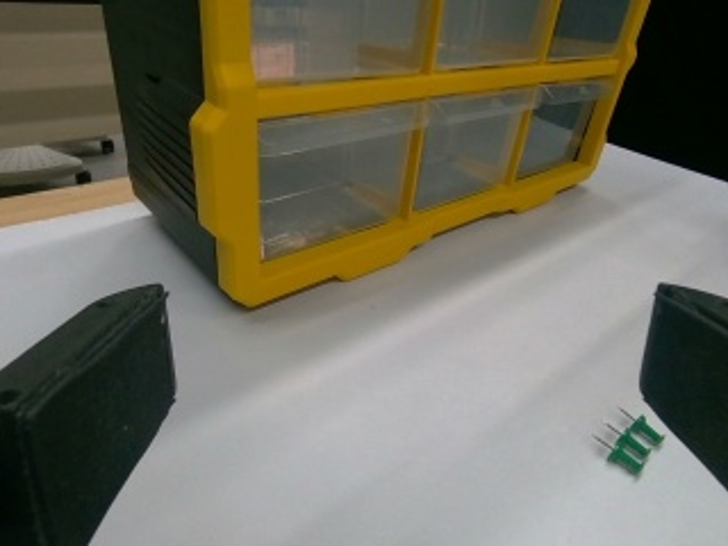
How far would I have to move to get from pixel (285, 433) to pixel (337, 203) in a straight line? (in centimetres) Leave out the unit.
14.0
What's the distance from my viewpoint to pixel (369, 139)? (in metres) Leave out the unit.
0.287
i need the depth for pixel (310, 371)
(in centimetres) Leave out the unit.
24.4
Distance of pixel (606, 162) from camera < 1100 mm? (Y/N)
Y
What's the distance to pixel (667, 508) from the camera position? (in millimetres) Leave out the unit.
199
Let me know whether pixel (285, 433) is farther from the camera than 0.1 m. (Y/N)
Y
